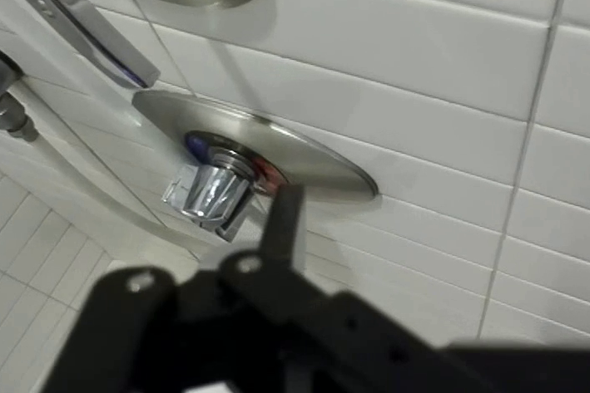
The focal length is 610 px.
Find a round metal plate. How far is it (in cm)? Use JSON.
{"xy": [203, 123], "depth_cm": 44.3}
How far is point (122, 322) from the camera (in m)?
0.096
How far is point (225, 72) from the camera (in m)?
0.376
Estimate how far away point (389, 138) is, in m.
0.365
